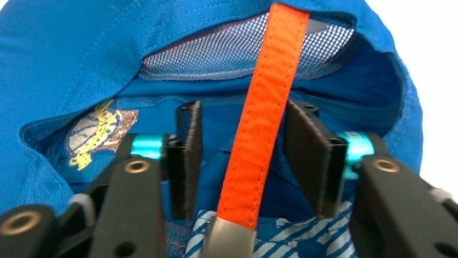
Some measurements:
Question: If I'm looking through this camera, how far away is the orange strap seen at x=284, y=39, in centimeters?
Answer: 8.2 cm

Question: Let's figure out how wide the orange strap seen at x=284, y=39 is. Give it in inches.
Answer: 0.5 in

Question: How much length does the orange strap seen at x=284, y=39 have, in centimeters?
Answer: 7.3 cm

